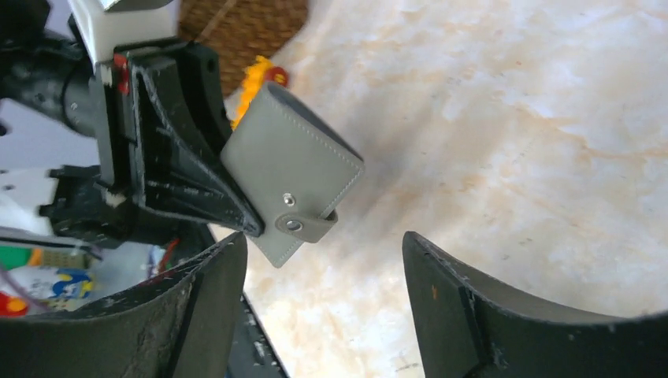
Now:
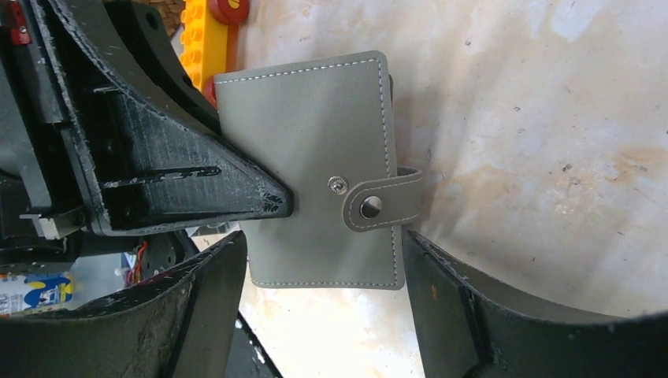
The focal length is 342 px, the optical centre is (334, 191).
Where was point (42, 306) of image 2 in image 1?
[62, 298]
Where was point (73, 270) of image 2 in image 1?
[97, 270]
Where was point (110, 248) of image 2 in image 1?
[150, 238]
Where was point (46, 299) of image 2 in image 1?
[68, 292]
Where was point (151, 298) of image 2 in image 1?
on the gripper
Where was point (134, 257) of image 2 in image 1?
[163, 251]
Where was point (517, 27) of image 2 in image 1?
[428, 112]
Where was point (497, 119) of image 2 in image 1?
[414, 158]
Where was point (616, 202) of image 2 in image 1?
[461, 202]
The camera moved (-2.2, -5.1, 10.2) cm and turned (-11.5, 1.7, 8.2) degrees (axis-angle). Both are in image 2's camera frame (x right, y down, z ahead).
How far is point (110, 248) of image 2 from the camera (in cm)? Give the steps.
In image 1: (150, 238)
Lens distortion: small
Without the rotation = (150, 238) rotated by (11.5, -1.7, -8.2) degrees = (143, 196)
Disparity in y = 196 - 248 = -52 px
Pixels from centre = 196 - 191 = 5 px
Depth = (focal length * move down - pixels from centre * move ahead) / disparity = (342 * (-5.1) - 5 * 10.2) / (-52) = (-1744.2 - 51) / (-52) = -1795.2 / (-52) = 34.5 cm
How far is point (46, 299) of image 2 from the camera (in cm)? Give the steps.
In image 1: (68, 292)
Lens distortion: small
Without the rotation = (68, 292) rotated by (11.5, -1.7, -8.2) degrees = (77, 258)
Disparity in y = 258 - 299 = -41 px
Pixels from centre = 258 - 191 = 67 px
Depth = (focal length * move down - pixels from centre * move ahead) / disparity = (342 * (-5.1) - 67 * 10.2) / (-41) = (-1744.2 - 683.4) / (-41) = -2427.6 / (-41) = 59.2 cm
